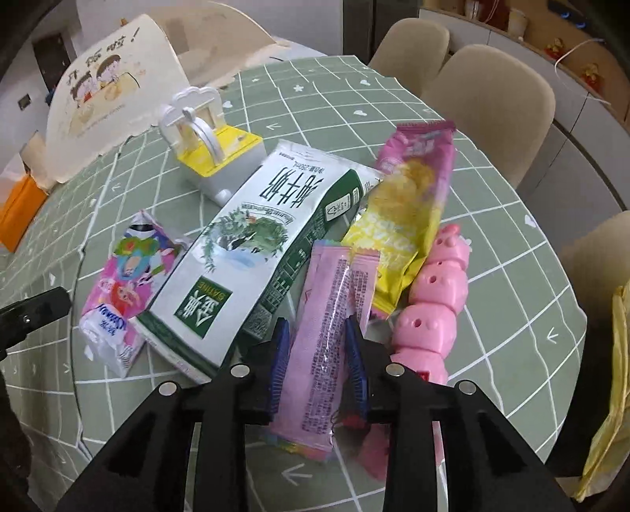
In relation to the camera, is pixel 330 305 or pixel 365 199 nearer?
pixel 330 305

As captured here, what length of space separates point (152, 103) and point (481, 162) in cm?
46.2

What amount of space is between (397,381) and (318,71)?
1.427 feet

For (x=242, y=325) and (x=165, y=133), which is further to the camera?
(x=165, y=133)

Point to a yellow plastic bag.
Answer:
[614,394]

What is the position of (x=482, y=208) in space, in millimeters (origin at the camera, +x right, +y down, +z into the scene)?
(140, -47, 166)

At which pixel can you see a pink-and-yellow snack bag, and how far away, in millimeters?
(410, 205), 132 millimeters

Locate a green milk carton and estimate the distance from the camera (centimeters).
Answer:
(236,268), 10.9 centimeters

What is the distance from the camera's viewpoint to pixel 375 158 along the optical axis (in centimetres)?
19.2

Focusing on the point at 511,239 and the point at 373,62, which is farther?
the point at 373,62

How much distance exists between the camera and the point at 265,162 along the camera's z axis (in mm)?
147

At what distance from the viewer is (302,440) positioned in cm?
8.6

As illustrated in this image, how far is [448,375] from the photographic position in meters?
0.112

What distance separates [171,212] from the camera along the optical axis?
174 millimetres

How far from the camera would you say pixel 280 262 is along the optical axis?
4.37 inches

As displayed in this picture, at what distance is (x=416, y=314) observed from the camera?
106 mm

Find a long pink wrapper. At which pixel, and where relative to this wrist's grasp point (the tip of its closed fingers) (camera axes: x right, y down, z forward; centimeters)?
(331, 315), offset (0.6, -1.4, -2.2)

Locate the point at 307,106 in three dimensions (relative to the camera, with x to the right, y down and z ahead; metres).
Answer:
(-0.010, -0.188, 0.245)

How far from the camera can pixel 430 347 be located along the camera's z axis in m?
0.095

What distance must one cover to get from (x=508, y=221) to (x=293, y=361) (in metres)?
0.204

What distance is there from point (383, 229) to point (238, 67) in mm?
482
